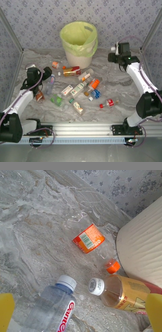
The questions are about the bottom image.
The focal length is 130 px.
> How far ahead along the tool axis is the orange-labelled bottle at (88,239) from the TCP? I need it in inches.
Approx. 7.0in.
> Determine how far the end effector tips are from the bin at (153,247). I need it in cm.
Approx. 23.4cm.
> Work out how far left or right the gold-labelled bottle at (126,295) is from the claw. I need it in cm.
Right: 8.6cm.
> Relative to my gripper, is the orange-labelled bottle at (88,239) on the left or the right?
Right.
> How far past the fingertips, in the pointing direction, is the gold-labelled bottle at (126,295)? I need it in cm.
Approx. 11.2cm.
